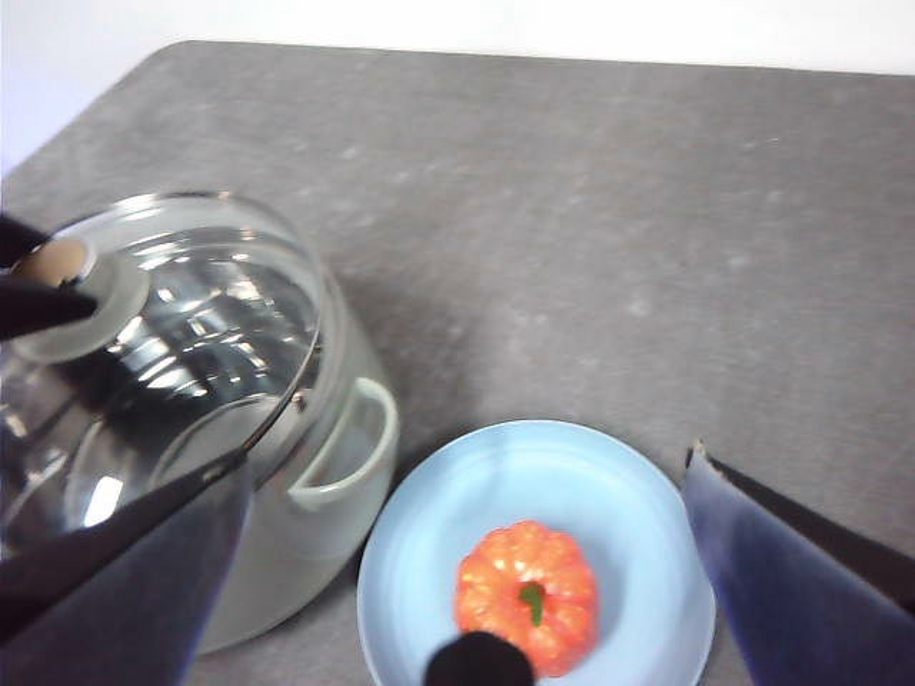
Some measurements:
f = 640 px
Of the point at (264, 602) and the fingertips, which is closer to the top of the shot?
The fingertips.
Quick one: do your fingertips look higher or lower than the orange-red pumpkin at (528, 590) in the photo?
Higher.
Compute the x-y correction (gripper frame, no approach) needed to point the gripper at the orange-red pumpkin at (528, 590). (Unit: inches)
1.2 inches right, then 6.4 inches down.
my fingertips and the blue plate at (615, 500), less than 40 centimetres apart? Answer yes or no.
Yes.
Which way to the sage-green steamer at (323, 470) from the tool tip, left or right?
Left.
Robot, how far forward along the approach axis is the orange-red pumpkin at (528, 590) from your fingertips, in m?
0.143 metres.
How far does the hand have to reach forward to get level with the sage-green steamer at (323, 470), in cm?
16.5 centimetres.
